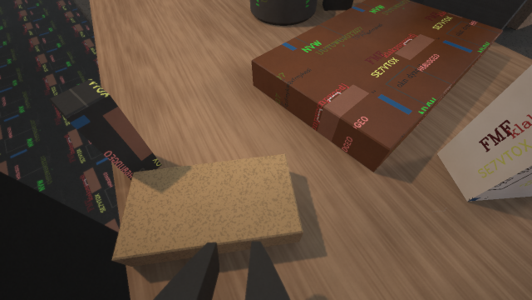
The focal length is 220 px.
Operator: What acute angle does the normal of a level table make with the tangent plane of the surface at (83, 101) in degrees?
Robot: roughly 89°
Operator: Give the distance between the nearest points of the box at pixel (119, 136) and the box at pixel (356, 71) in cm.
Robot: roughly 10.3 cm
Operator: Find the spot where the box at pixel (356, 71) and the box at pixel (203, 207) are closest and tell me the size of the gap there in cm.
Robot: roughly 4.3 cm
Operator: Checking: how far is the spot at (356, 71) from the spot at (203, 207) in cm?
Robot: roughly 14.9 cm
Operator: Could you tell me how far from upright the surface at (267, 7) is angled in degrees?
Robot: roughly 0°
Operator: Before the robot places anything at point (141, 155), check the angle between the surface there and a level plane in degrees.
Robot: roughly 90°
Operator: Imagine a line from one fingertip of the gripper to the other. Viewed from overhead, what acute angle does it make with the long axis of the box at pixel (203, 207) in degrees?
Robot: roughly 7°
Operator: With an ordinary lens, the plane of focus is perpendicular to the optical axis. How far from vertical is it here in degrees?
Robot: roughly 54°
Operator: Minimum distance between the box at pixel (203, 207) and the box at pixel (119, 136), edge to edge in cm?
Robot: roughly 0.6 cm
